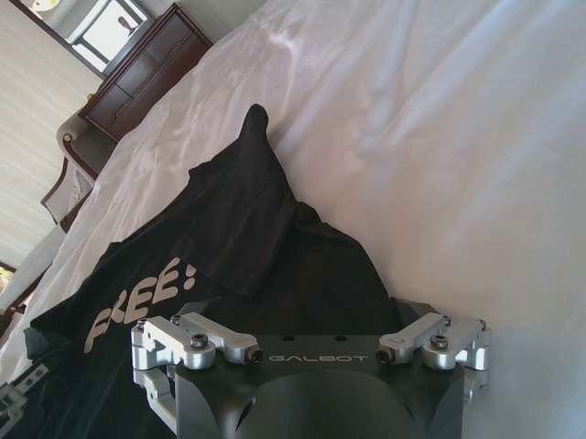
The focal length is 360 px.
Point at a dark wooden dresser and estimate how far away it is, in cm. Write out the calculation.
Pixel: (169, 49)
Endpoints: (100, 128), (193, 22)
Span in pixels = sqrt((193 - 100)^2 + (128 - 22)^2) = 141 px
Physical span ≈ 108.9 cm
Distance = focal length * physical span / span in pixels = 360 * 108.9 / 141 = 278.0 cm
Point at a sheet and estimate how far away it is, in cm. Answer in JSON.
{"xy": [428, 127], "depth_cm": 25.7}
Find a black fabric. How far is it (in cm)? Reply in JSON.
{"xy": [281, 273], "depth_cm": 26.8}
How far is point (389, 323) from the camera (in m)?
0.189
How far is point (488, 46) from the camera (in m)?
0.257
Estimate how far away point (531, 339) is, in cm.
14.5
